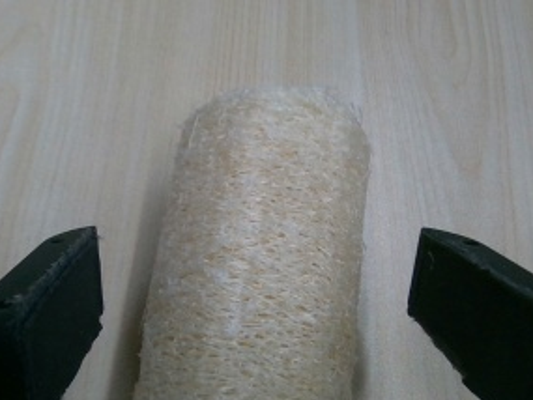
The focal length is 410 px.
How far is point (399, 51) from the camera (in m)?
0.159
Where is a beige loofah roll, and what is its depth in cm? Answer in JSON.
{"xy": [249, 350], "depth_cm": 7.1}
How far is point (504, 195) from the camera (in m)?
0.140
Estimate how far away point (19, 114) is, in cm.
14.1
